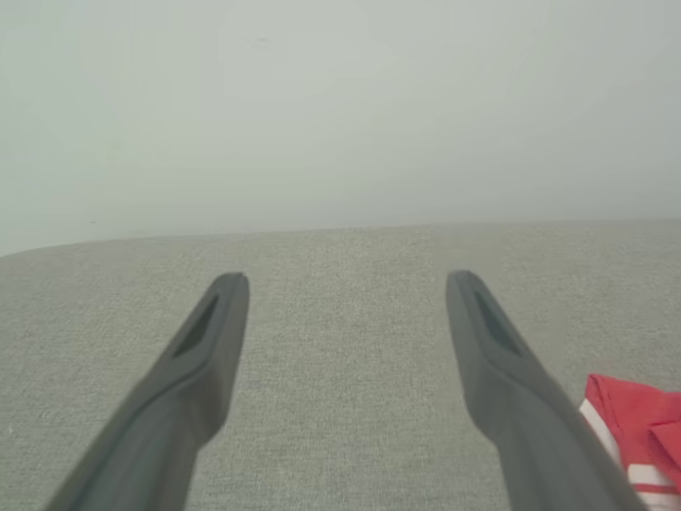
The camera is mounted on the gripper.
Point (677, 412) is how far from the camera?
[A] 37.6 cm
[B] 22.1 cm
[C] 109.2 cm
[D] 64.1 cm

[B]

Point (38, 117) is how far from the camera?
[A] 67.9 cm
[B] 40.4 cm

[A]

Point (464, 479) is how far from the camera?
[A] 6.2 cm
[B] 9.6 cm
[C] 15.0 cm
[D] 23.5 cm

[D]

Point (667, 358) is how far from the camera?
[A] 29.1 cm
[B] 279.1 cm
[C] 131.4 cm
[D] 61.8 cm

[A]

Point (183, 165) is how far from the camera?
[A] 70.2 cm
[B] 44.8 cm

[A]

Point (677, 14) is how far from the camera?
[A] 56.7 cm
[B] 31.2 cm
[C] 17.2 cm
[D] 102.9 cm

[A]

